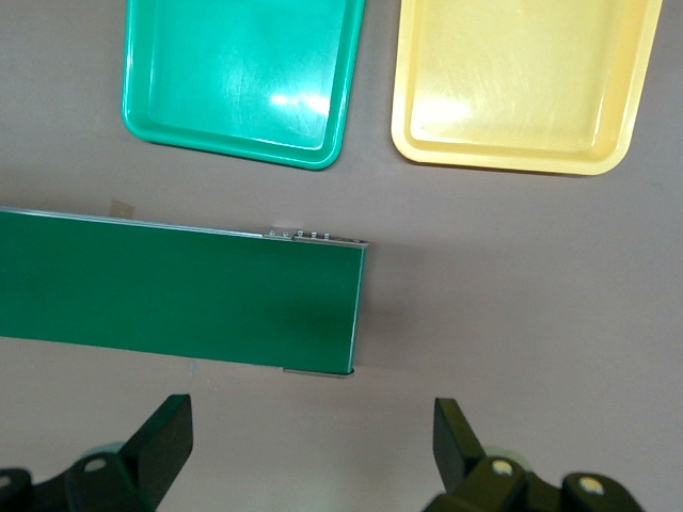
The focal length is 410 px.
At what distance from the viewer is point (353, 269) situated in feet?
1.485

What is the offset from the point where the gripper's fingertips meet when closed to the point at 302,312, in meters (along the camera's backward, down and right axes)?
(-0.298, 0.001, -0.036)

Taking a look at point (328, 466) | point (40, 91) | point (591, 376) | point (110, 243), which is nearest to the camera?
point (110, 243)

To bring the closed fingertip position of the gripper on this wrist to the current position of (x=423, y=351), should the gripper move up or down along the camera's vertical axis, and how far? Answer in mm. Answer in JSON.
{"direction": "down", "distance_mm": 63}

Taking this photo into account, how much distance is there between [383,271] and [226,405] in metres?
0.287

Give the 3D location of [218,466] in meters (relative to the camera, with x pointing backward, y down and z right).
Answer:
(-0.591, 0.302, -0.182)

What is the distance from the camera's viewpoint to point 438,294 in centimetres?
52.4

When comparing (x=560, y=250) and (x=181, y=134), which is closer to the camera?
(x=181, y=134)

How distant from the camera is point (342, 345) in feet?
1.547

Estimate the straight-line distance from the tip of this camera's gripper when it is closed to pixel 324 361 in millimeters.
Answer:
317

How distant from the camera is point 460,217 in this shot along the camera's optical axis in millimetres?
502

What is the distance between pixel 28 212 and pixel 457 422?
0.509 meters

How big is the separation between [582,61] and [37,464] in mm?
898

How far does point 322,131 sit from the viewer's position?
48.5cm

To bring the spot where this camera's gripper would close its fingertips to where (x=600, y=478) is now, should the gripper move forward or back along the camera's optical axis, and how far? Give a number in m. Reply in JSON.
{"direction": "back", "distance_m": 0.067}

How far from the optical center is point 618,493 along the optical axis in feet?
0.307

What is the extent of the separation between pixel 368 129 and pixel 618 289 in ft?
1.217

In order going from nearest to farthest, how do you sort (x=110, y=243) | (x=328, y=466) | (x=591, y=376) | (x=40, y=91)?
(x=110, y=243) < (x=40, y=91) < (x=591, y=376) < (x=328, y=466)

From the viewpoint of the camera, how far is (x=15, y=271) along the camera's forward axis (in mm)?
460

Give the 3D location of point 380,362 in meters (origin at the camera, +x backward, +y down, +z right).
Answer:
(-0.547, 0.138, 0.048)

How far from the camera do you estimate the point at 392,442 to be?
573 mm

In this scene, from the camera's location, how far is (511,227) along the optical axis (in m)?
0.503

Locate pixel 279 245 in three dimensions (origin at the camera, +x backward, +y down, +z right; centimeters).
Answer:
(-44.5, -1.3, -7.0)

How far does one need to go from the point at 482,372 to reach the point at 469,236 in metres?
0.186

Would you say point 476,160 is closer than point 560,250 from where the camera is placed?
Yes

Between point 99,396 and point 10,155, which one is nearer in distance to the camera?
point 10,155

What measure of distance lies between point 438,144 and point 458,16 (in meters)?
0.139
